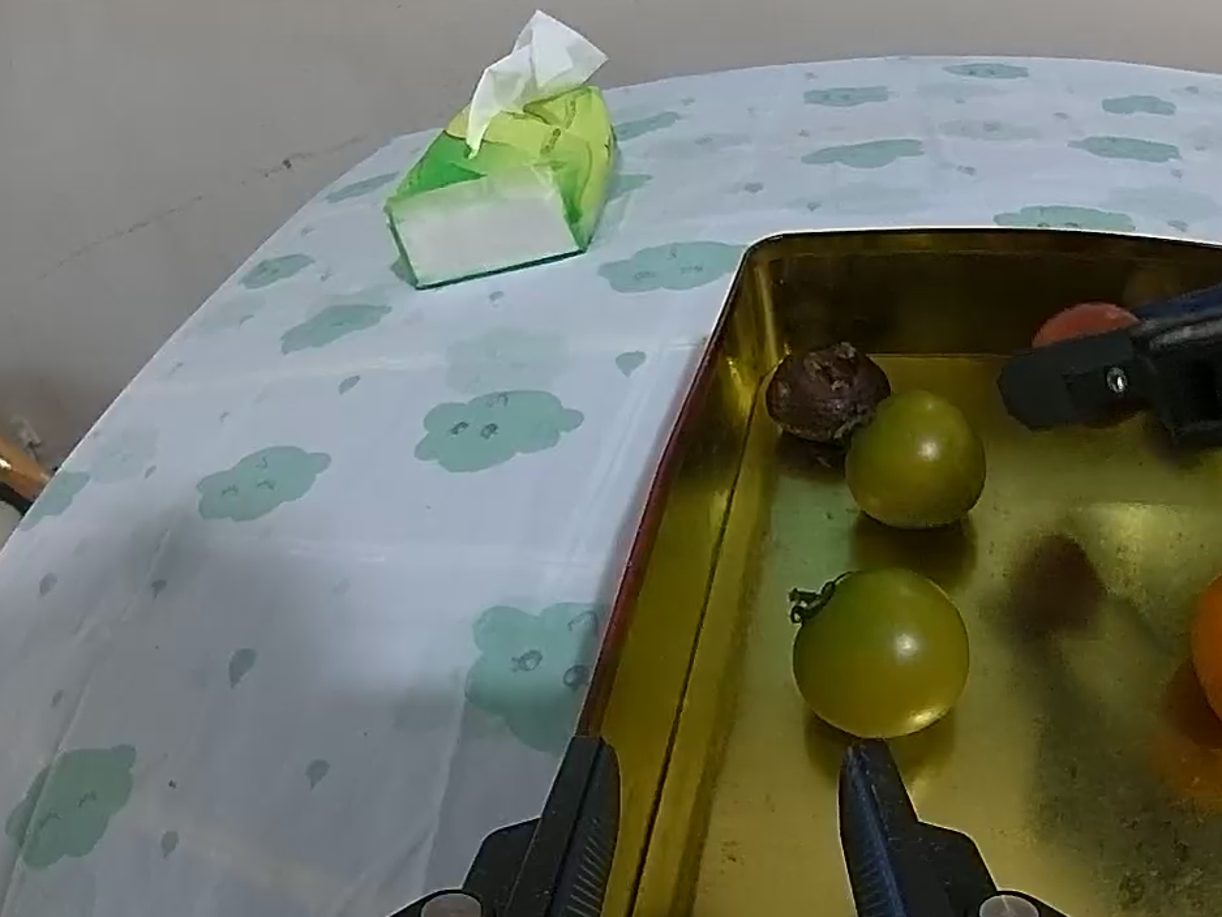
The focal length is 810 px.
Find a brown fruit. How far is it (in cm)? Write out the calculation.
Pixel: (826, 390)
Edges: (782, 435), (865, 352)
Size in the image = sqrt((865 - 782)^2 + (435 - 352)^2) = 117 px
Real size: about 3.5 cm
Distance from the camera = focal length * real size / size in the image = 810 * 3.5 / 117 = 24.2 cm
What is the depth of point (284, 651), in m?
0.220
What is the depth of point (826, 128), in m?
0.441
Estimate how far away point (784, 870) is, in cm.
15.5
